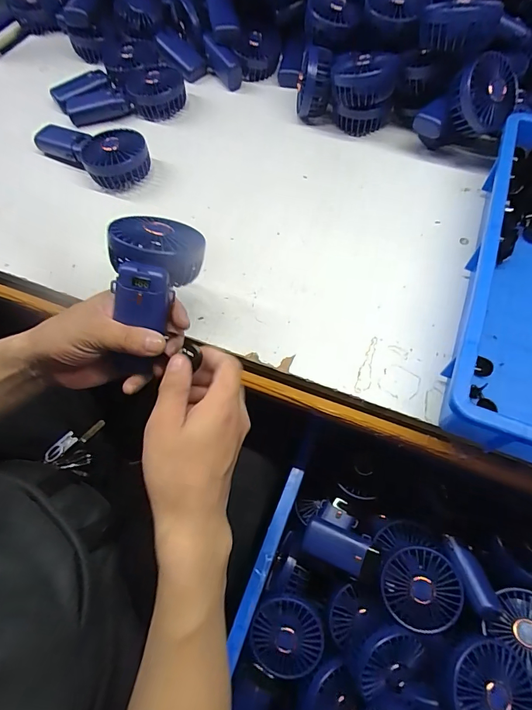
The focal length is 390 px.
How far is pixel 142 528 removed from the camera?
1.465ft

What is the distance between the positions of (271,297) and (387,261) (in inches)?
6.14

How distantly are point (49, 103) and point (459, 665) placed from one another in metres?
1.109

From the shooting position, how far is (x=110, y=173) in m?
0.523

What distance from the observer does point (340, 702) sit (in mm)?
456

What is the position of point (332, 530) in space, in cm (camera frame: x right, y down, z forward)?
(8.3, 21.9, 48.6)

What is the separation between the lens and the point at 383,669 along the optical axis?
0.434m

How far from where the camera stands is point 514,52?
557 mm

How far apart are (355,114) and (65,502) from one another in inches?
25.36

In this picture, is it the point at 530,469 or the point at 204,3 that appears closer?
the point at 530,469

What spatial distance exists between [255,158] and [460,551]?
60.7cm

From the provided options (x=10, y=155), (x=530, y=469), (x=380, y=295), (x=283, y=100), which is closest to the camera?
(x=530, y=469)

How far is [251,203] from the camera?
544 millimetres

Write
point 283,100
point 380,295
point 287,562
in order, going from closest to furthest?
1. point 380,295
2. point 287,562
3. point 283,100

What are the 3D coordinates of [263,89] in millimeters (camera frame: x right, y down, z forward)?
(-5, -465, 682)

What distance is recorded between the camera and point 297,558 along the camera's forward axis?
0.512m

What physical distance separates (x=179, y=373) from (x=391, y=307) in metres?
0.267

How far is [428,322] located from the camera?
17.31 inches

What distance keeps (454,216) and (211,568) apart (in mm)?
509

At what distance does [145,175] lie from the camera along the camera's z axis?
560mm

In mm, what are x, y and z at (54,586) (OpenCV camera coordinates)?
(-169, 185, 313)

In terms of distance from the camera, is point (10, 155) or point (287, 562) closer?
point (287, 562)

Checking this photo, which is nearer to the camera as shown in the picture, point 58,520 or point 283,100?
point 58,520
